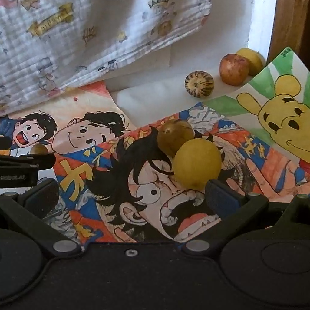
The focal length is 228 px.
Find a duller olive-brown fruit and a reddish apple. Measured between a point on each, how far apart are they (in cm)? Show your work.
Duller olive-brown fruit: at (174, 140), depth ≈ 27.5 cm
Reddish apple: at (234, 69), depth ≈ 39.5 cm
Difference across the image ≈ 19.3 cm
Depth difference = 39.5 - 27.5 = 12.0 cm
Total distance = sqrt(difference across the image^2 + depth difference^2) = sqrt(19.3^2 + 12.0^2) = 22.7 cm
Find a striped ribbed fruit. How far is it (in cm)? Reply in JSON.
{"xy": [199, 84], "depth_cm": 36.8}
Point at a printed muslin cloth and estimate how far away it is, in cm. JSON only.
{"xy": [38, 8], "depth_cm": 26.0}
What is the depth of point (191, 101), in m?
0.386
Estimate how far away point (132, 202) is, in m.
0.248
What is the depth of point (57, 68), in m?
0.327
